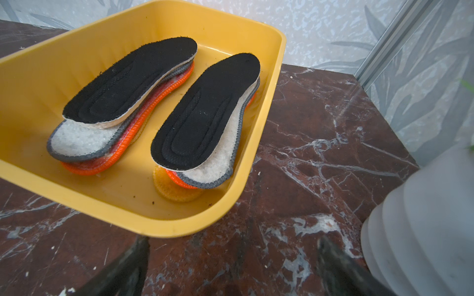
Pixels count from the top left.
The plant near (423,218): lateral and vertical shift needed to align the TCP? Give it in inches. right 4.9 inches, up 0.1 inches
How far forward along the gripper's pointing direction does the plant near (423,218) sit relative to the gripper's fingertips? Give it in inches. around 0.7 inches
